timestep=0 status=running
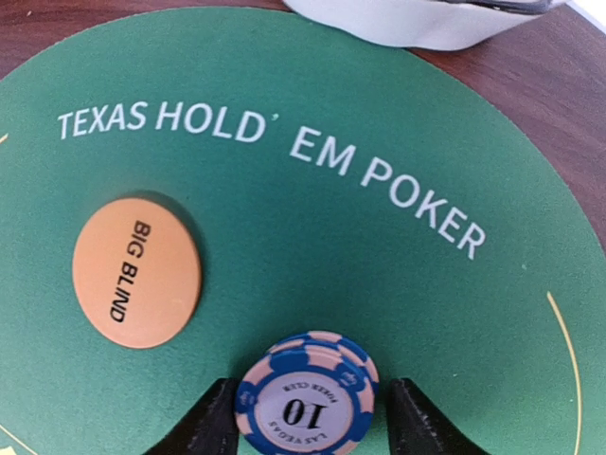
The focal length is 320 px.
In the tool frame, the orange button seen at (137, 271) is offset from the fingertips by 2 in to the left, 1 in up and 1 in forward.
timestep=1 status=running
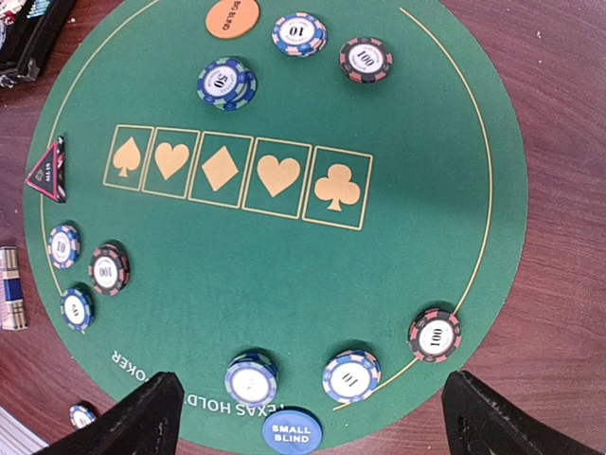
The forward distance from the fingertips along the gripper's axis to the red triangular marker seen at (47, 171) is 7 in.
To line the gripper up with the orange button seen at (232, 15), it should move 3 in to the left and 6 in up.
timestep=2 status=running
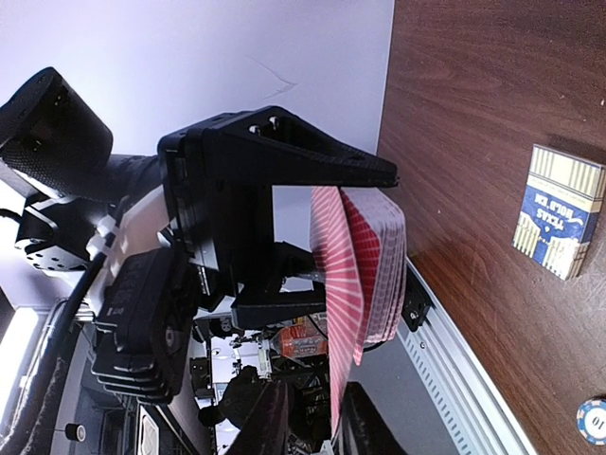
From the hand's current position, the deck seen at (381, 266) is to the right.
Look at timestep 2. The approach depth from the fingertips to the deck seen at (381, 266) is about 1 in.
